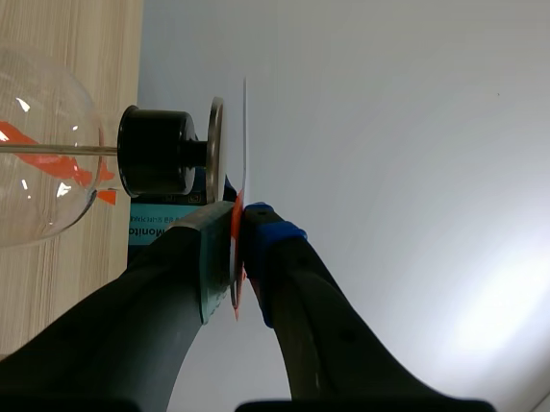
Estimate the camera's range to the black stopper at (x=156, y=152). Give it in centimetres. 15.0 cm
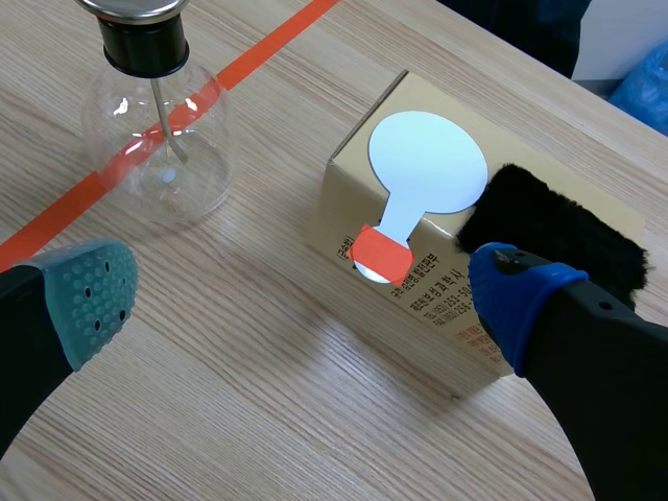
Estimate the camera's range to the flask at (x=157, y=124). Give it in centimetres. 22.6 cm
